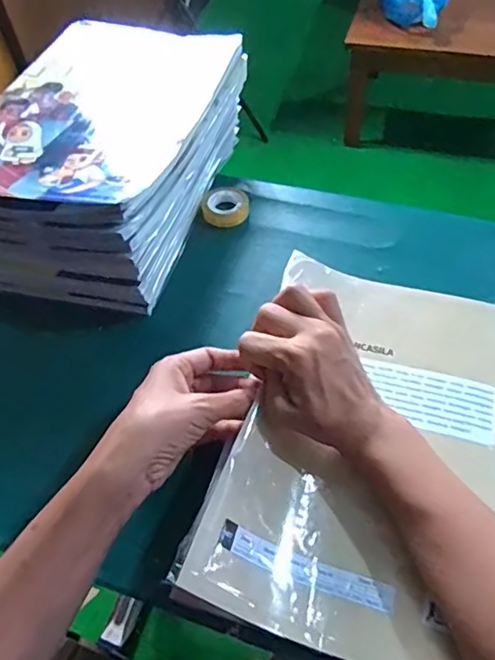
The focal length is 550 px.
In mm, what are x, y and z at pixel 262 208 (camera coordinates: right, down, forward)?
(16, -129, 577)

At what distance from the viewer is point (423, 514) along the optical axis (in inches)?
13.35

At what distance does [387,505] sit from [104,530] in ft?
0.59

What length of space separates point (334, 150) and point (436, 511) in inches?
63.13

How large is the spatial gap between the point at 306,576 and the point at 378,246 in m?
0.31

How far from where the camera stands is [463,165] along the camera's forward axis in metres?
1.72

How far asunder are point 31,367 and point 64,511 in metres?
0.23

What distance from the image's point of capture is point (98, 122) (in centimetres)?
51.9

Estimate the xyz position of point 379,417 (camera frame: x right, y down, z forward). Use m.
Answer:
(0.090, 0.059, 0.373)

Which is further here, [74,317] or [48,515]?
[74,317]

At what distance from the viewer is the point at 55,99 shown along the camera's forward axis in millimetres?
544

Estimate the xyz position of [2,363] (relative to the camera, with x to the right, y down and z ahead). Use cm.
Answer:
(-22.7, 3.1, 51.2)

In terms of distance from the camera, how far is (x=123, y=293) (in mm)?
486

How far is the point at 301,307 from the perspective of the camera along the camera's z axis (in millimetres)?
390

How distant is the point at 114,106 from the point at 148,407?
330mm

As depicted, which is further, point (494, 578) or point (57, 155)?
point (57, 155)

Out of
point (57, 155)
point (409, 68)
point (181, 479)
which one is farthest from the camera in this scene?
point (409, 68)

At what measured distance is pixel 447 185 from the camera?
172.7 cm

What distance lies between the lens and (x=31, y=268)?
50.0 cm

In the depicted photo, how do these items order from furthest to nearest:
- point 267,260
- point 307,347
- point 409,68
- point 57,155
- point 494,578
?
point 409,68
point 267,260
point 57,155
point 307,347
point 494,578

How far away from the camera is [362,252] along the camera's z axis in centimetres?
53.2

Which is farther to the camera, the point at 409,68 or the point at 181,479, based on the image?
the point at 409,68

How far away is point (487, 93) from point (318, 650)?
178.3 centimetres
